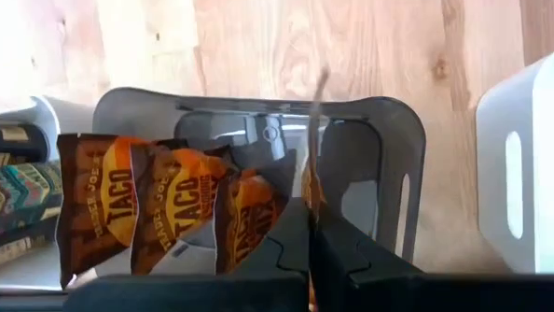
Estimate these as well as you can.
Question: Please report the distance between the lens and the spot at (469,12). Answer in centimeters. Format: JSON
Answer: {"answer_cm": 21.4}

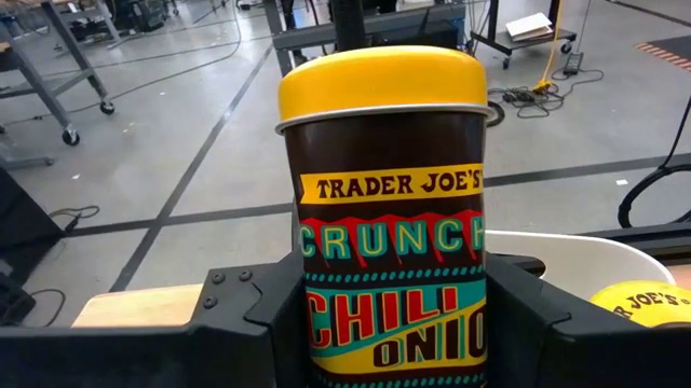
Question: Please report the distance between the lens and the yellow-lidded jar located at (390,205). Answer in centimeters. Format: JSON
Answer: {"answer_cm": 6.7}

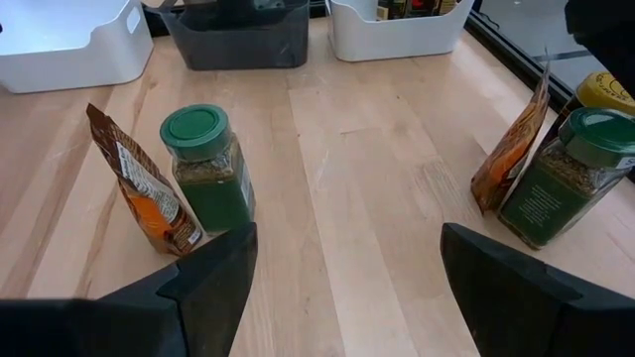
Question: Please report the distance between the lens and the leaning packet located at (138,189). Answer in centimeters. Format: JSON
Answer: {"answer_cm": 19.9}

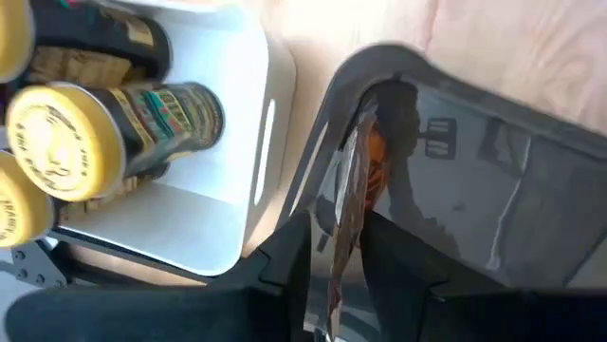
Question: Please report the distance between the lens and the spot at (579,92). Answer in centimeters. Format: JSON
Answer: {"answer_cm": 17.5}

